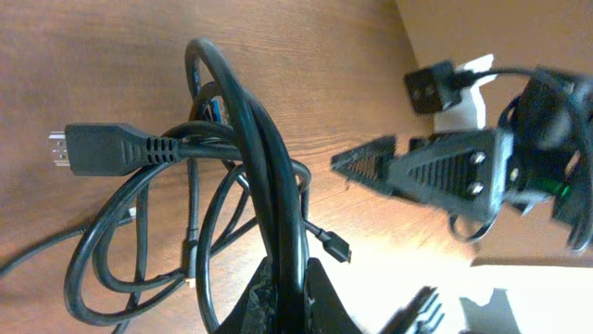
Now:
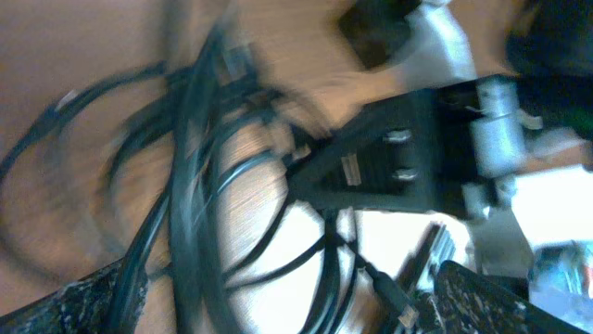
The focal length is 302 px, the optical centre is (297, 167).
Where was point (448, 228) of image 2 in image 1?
[440, 294]
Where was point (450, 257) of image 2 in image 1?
[438, 321]
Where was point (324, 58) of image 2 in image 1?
[354, 118]
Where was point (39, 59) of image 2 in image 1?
[148, 78]
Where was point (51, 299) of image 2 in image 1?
on the gripper
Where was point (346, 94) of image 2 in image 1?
hidden
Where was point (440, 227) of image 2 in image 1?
[432, 291]
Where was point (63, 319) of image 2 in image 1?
on the gripper
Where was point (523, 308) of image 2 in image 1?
on the gripper
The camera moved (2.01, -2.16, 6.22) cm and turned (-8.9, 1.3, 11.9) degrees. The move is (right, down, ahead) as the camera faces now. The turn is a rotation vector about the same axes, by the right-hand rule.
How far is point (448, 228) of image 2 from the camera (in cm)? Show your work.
In image 1: (440, 294)
Lens distortion: small
Without the rotation = (440, 294) rotated by (8.9, -1.3, -11.9) degrees = (443, 212)
Shift in y = 212 - 228 = -16 px
Pixels from centre = 212 - 167 = 45 px
Depth = (focal length * move down - pixels from centre * move ahead) / shift = (302 * (-2.16) - 45 * 6.22) / (-16) = (-652.32 - 279.9) / (-16) = -932.22 / (-16) = 58.3 cm
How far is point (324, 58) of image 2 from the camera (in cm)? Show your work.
In image 1: (354, 118)
Lens distortion: small
Without the rotation = (354, 118) rotated by (8.9, -1.3, -11.9) degrees = (332, 58)
Shift in x = 332 - 324 = 8 px, too small to triangulate
Depth by eye ~ 49.6 cm
